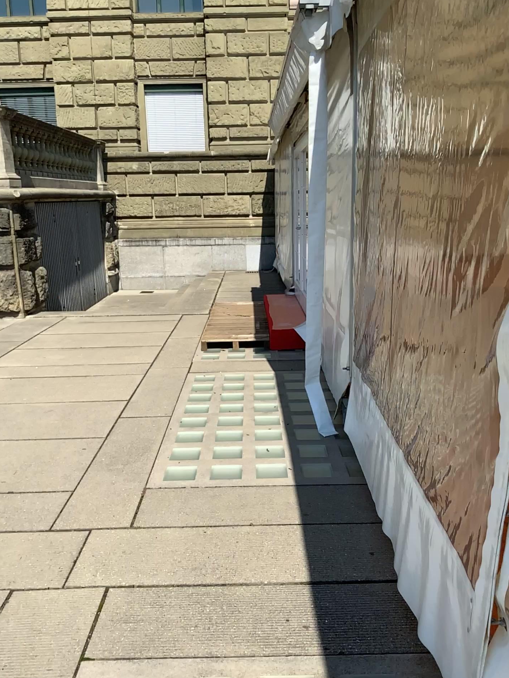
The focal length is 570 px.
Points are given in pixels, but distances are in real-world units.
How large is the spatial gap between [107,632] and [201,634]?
35 cm

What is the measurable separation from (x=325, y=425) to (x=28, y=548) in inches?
83.6

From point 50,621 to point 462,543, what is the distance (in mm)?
1570

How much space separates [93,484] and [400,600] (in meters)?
1.82

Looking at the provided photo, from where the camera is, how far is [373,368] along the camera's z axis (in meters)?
3.14

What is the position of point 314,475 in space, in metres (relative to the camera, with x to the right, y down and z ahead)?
(0.35, 0.81, 3.37)

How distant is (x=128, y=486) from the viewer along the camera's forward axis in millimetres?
3262

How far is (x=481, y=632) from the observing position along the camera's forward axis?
141cm

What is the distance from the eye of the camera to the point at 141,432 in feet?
13.3

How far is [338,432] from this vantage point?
3.95m

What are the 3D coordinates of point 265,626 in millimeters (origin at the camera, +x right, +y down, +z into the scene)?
(42, 1080, 2160)

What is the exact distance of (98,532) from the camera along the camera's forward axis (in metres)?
2.82

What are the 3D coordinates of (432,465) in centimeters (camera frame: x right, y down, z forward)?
(64, 45, 206)

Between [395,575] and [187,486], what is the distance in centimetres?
129

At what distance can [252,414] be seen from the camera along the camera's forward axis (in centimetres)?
441

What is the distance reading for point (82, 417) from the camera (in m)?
4.35

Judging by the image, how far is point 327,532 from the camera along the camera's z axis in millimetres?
2772

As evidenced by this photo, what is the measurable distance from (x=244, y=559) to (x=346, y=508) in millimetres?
683
